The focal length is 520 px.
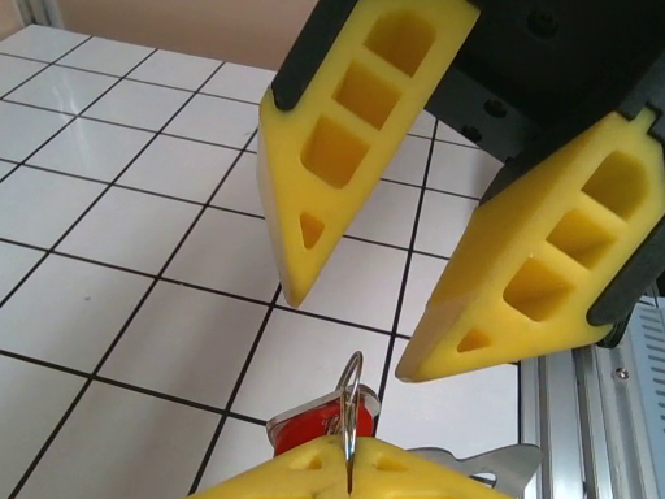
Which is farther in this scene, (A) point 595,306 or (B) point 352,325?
(B) point 352,325

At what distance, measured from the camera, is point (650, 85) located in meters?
0.093

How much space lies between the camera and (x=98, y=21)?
0.799 meters

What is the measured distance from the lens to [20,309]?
1.295 feet

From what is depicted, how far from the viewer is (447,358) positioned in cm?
9.8

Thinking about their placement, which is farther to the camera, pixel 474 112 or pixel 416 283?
pixel 416 283

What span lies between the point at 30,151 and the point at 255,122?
9.46 inches

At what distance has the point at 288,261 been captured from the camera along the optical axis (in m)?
0.097

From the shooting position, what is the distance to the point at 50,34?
2.426 feet

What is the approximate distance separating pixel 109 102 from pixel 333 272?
0.373 metres

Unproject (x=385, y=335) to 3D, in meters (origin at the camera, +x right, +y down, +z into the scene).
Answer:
(0.042, 0.068, 0.403)

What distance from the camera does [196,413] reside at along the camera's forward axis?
34.4cm

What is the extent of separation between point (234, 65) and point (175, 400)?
508mm

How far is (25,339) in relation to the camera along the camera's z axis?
0.376 m

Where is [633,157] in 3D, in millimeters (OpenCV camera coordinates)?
(56, -17, 95)

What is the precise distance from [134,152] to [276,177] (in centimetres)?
50.6

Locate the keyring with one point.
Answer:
(350, 396)

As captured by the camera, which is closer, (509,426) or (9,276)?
(509,426)
